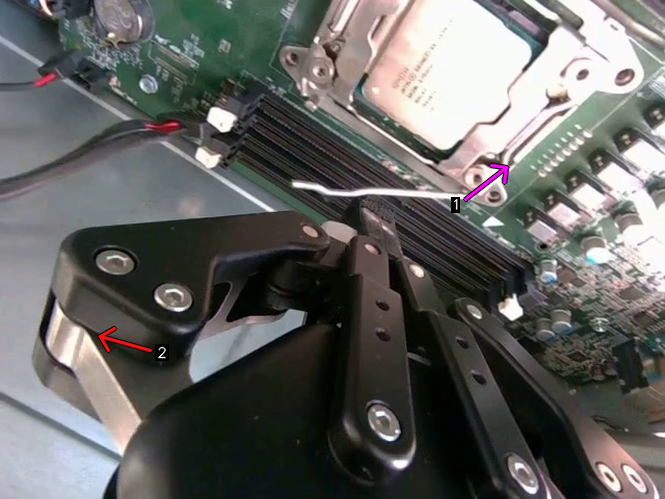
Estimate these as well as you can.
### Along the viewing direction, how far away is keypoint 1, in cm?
15 cm

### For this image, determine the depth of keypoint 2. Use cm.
7 cm

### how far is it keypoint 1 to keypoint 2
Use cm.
14 cm

